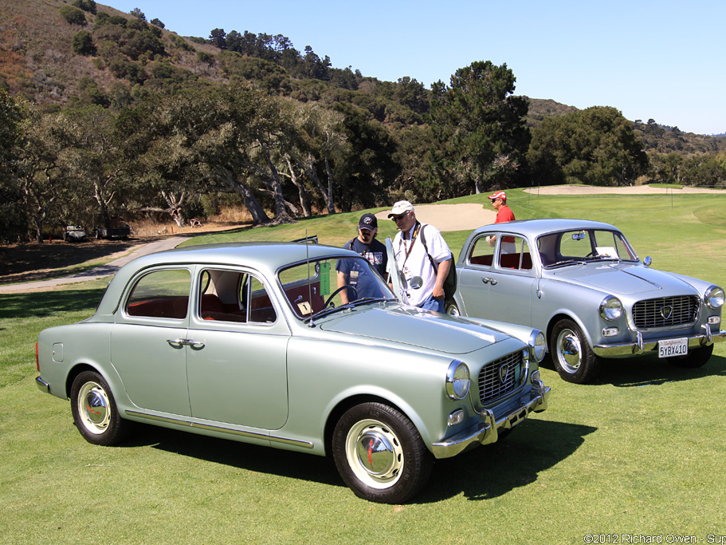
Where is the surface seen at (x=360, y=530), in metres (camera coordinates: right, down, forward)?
(-0.01, 1.55, 3.77)

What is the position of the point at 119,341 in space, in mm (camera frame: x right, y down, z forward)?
(-2026, 576, 5256)

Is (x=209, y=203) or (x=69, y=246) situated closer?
(x=69, y=246)

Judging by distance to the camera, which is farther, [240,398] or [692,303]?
[692,303]

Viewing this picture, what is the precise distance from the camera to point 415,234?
6.55m

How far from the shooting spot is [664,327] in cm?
666

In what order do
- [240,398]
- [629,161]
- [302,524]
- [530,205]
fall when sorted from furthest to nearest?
[629,161] → [530,205] → [240,398] → [302,524]

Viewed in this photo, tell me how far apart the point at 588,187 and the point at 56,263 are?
37.6m

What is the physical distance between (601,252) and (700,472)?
4.06 meters

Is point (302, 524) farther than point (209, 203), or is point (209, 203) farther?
point (209, 203)

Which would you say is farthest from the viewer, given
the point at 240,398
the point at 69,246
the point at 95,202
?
the point at 95,202

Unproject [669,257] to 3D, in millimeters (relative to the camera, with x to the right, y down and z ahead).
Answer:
(8949, -443, 18123)

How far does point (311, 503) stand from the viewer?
4207 mm

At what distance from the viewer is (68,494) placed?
4535 mm

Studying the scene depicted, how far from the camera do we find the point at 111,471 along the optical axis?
4946 millimetres

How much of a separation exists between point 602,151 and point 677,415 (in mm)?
70233

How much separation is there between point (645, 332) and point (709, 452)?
2.08m

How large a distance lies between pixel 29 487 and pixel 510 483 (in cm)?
350

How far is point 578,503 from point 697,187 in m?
47.2

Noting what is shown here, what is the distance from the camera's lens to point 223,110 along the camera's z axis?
1639 inches

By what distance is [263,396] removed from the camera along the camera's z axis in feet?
14.8

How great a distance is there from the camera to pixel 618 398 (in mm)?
6197

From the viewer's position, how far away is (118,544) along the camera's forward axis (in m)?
3.75
